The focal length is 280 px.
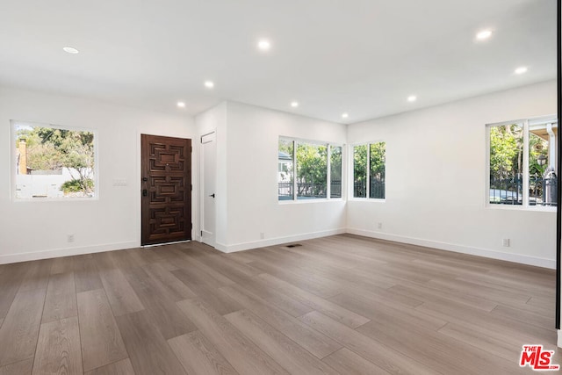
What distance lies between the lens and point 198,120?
5930 millimetres

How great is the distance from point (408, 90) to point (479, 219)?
8.19 feet

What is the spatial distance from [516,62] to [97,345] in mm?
5249

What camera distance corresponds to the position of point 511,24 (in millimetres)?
2590

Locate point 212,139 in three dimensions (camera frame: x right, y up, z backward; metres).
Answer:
(-1.36, 0.95, -5.48)

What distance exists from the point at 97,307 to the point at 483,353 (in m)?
3.40

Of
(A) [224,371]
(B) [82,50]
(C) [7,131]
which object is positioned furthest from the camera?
(C) [7,131]

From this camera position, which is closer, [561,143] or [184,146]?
[561,143]

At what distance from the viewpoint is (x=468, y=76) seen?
12.6 ft

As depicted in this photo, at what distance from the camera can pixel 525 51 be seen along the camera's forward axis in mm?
3111

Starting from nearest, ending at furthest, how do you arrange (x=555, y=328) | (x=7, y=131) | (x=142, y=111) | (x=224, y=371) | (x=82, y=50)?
(x=224, y=371)
(x=555, y=328)
(x=82, y=50)
(x=7, y=131)
(x=142, y=111)

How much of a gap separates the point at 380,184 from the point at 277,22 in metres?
4.62

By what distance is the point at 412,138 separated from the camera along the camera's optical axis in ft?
18.5

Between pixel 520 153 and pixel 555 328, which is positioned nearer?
pixel 555 328

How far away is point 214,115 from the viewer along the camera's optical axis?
5.32m

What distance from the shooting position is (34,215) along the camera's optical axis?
14.7 ft

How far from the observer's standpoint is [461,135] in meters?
4.90

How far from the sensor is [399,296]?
3.05 meters

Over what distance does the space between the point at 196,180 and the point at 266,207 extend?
176 cm

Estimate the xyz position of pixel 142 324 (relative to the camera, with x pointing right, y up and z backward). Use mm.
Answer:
(-1214, -1203, -2436)

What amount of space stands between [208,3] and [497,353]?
3511 millimetres

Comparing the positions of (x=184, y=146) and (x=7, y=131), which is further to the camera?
(x=184, y=146)

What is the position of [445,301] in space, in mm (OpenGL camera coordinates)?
(1725, -1196, -2906)
